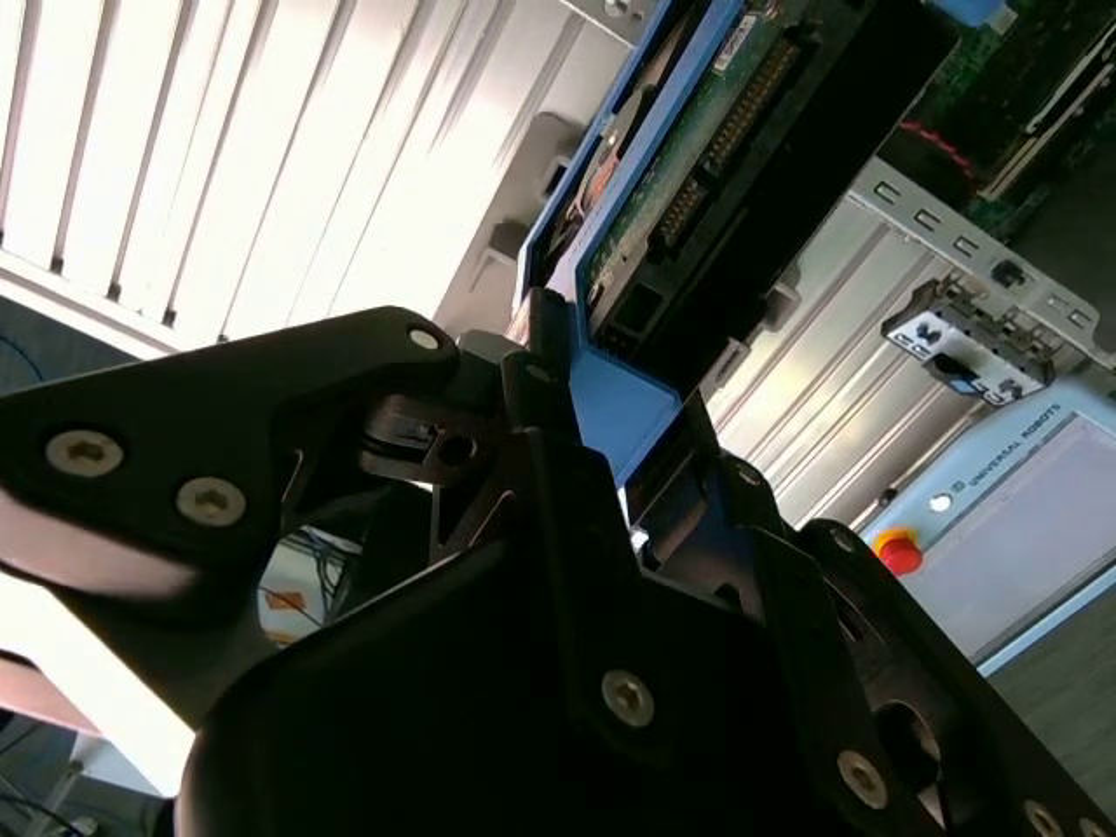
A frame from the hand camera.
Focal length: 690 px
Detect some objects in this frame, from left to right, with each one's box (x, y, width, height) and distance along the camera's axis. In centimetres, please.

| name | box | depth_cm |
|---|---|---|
| green circuit board | [589, 0, 222, 288] | 12.3 |
| metal bracket | [849, 159, 267, 211] | 29.3 |
| green circuit board | [907, 0, 209, 241] | 38.1 |

